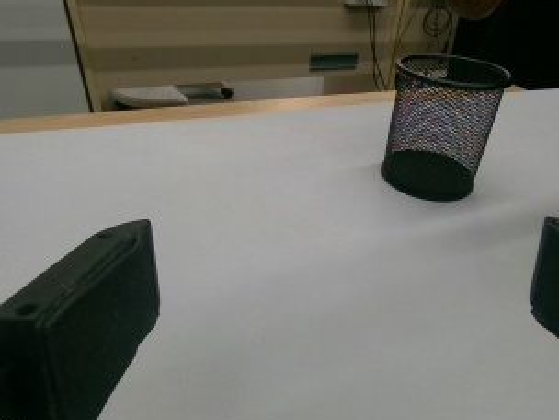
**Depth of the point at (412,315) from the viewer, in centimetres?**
That's 23cm.

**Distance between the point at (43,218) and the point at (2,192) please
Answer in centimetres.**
Somewhere around 5cm.

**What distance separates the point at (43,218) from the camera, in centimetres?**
It's about 29cm away.

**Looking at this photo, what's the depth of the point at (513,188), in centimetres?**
Roughly 35cm.

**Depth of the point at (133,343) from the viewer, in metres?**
Its depth is about 0.08m.

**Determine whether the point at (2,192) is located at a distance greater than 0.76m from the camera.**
No

